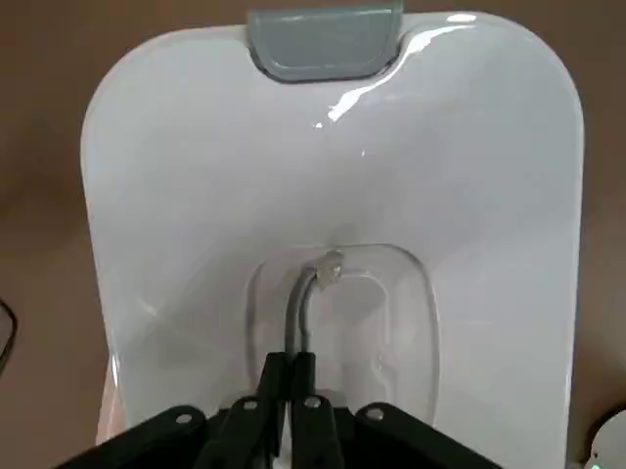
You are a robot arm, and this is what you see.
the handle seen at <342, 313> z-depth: 19.0 centimeters
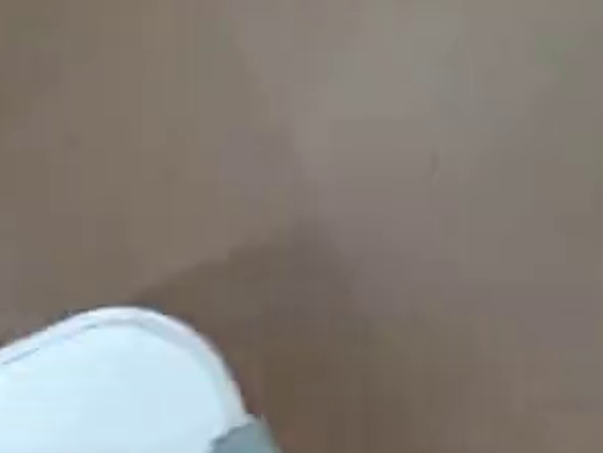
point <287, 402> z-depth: 54.5 centimeters
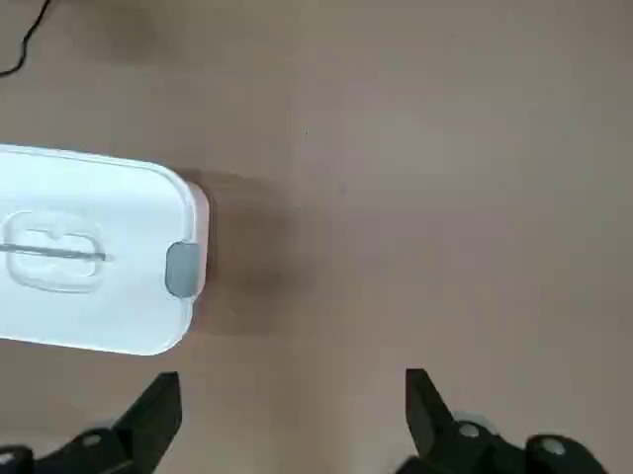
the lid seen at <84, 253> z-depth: 45.6 centimeters
